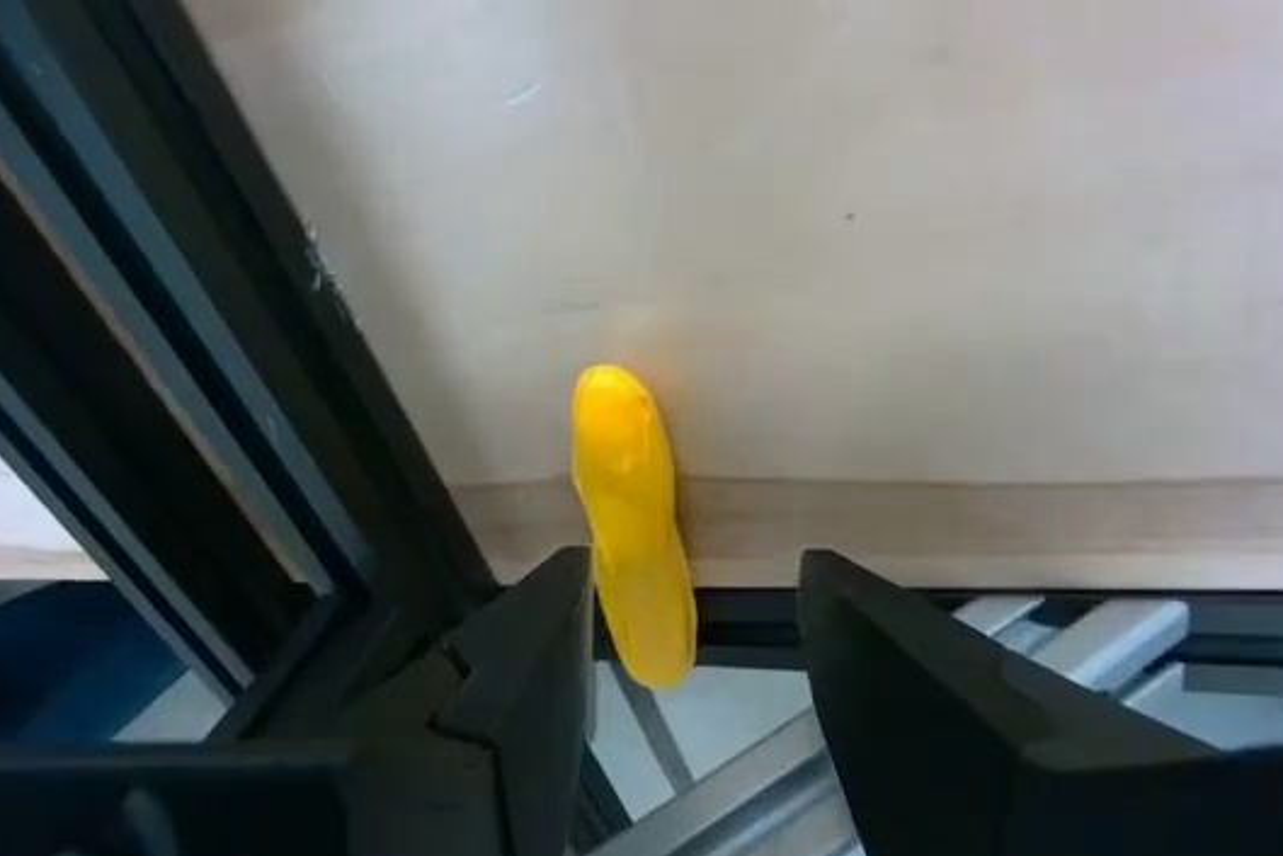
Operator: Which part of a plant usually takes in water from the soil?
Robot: The roots
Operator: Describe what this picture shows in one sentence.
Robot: A dark two-jawed gripper reaches toward a long yellow object at the edge of a pale wooden surface, with dark and silver metal framing around it.
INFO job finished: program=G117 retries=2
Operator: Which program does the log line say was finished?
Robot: G117
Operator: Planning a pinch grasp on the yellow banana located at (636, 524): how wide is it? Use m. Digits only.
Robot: 0.014
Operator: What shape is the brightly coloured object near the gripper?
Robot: It is long and narrow with rounded ends.
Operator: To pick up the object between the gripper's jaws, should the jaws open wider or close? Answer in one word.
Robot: Close
